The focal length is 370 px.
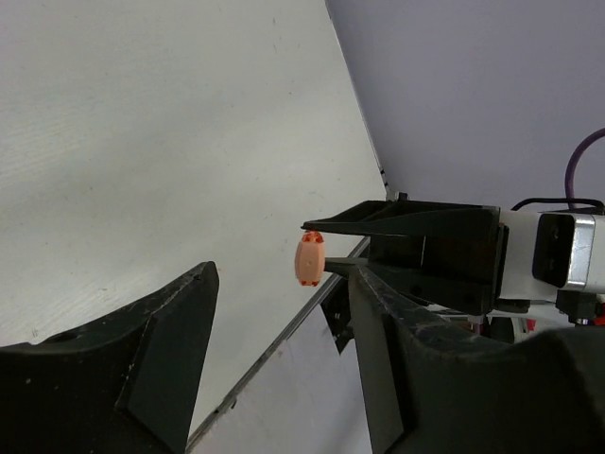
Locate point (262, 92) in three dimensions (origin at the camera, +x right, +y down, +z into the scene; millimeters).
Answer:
(-48, -202, 541)

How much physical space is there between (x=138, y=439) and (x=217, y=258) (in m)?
0.393

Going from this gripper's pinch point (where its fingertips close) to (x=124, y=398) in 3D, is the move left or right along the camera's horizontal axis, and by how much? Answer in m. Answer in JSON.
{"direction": "left", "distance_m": 0.028}

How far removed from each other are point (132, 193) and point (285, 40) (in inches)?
14.31

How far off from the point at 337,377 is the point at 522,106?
571mm

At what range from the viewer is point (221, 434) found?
456 millimetres

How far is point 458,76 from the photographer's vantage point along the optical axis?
66.9 cm

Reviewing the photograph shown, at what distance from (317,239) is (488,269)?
128 millimetres

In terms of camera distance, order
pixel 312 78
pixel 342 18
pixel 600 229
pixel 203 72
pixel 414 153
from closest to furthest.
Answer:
1. pixel 600 229
2. pixel 203 72
3. pixel 312 78
4. pixel 342 18
5. pixel 414 153

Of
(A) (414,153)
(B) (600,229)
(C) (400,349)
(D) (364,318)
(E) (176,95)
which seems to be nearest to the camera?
(C) (400,349)

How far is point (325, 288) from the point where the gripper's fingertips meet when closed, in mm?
490

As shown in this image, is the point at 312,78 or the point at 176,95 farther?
the point at 312,78

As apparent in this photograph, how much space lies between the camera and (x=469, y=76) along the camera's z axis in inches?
25.97

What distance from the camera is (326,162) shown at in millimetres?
649

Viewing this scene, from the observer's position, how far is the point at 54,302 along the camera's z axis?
1.086 ft

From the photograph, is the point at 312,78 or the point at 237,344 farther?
the point at 312,78

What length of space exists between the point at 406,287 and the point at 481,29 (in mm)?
572

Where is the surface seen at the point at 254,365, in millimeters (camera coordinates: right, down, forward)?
(-56, 185, 507)

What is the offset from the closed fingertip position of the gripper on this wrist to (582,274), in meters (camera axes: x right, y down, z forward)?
(0.158, 0.007, 0.046)

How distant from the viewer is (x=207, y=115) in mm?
467

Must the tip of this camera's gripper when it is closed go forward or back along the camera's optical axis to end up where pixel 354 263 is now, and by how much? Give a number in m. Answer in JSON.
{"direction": "forward", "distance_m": 0.108}

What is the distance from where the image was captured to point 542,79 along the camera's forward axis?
0.605 meters

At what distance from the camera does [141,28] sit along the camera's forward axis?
406 millimetres

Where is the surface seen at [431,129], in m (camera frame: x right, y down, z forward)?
(0.274, -0.204, 0.745)

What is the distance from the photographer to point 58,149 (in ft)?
1.115

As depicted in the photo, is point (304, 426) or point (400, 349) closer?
point (400, 349)

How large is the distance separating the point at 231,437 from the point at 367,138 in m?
0.583
